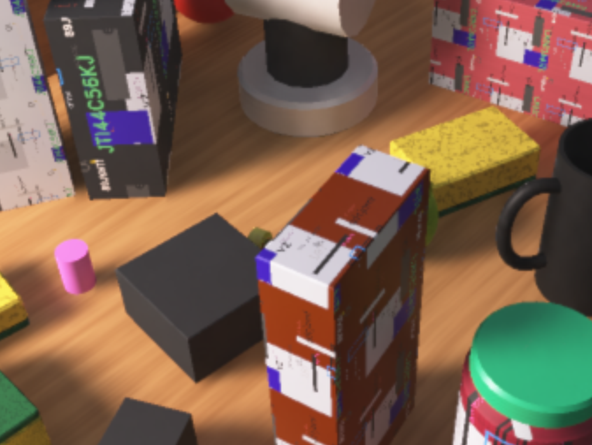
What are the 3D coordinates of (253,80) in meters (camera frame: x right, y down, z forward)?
(-0.035, -0.118, 0.776)

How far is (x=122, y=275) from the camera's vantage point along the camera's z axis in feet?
1.974

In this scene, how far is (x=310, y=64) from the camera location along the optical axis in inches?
29.47

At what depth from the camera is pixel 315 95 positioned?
0.755 m

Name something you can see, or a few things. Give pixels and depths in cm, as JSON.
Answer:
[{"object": "box", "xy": [197, 296], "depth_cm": 58.4}, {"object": "sponge", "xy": [471, 159], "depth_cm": 68.8}]

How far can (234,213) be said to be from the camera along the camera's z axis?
0.706m

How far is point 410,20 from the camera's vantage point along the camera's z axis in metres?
0.905

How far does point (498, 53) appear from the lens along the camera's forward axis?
763 mm

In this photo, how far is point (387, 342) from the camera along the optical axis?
1.555 feet

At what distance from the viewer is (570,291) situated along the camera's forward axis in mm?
605
